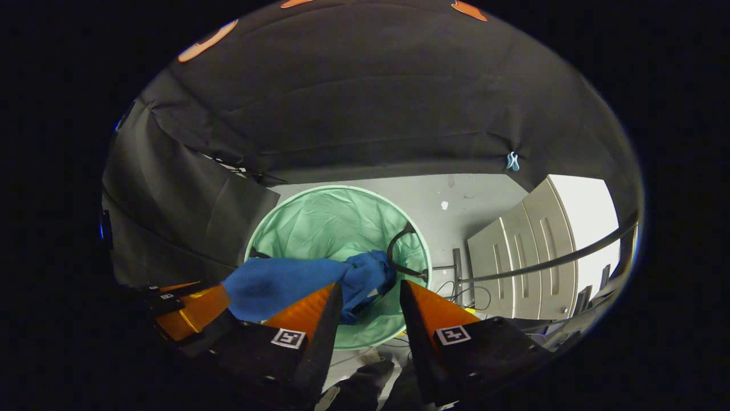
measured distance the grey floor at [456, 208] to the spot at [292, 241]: 77 cm
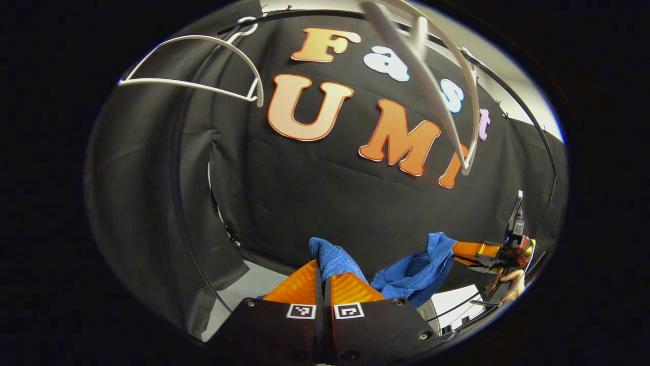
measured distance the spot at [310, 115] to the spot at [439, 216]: 101 cm
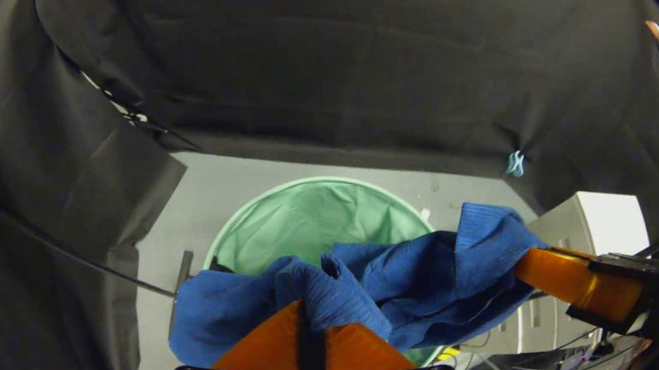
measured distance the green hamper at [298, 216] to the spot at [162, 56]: 60 cm
